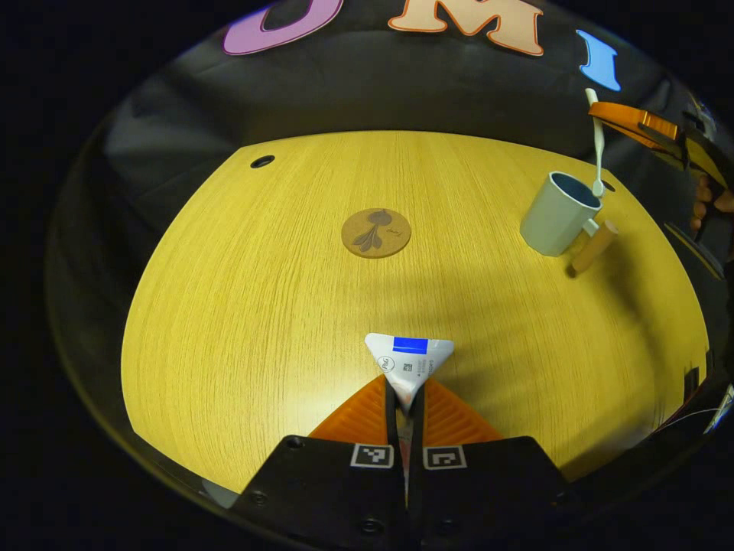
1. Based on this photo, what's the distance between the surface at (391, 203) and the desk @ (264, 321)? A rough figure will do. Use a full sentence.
Measured point to point, the surface at (391, 203) and the desk @ (264, 321) are 20 cm apart.
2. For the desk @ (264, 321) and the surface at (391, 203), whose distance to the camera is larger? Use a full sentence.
Out of the desk @ (264, 321) and the surface at (391, 203), the one further from the camera is the surface at (391, 203).
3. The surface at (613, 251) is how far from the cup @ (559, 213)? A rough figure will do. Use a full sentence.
A straight line from the cup @ (559, 213) to the surface at (613, 251) would be 18 cm long.
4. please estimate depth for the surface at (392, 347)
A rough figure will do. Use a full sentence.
The surface at (392, 347) has a depth from the camera of 13 cm.
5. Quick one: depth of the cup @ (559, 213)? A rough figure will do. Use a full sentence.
In camera coordinates, the cup @ (559, 213) has a depth of 18 cm.
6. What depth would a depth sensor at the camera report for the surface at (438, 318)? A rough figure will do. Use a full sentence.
The camera sees the surface at (438, 318) at a depth of 19 cm.
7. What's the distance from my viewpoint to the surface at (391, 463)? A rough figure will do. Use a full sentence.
From the viewpoint of this photo, the surface at (391, 463) is 5 cm away.
